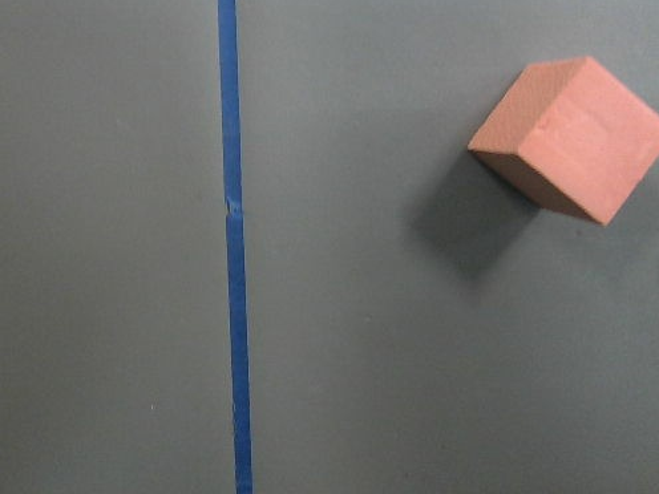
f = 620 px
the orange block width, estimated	8.3 cm.
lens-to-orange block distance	30.2 cm.
